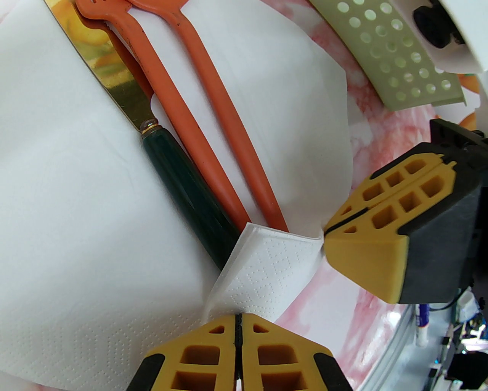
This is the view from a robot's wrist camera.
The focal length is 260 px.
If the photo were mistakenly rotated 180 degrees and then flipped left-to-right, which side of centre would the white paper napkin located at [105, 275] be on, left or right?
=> left
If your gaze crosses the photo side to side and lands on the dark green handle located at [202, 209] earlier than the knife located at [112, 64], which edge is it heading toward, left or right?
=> left
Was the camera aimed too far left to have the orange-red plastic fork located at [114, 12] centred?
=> no
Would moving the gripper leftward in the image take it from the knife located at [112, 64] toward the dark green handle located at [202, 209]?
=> no
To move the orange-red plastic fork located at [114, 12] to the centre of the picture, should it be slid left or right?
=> right
